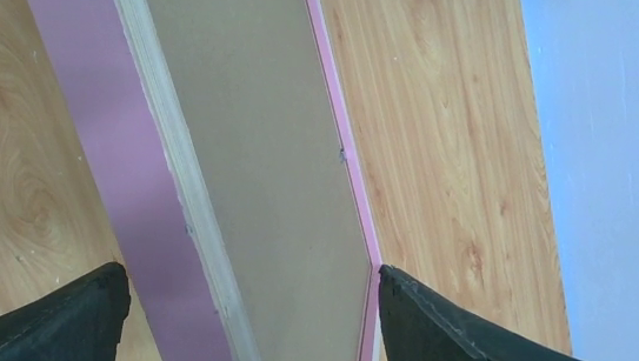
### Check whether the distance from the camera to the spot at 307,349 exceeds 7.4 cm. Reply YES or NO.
YES.

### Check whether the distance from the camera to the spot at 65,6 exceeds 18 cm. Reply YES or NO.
NO.

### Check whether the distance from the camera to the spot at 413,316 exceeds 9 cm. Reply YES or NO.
YES.

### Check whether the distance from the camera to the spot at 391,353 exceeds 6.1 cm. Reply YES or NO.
YES.

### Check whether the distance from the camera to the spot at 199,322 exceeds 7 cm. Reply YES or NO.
YES.

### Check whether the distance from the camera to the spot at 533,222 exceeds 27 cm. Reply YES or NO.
YES.

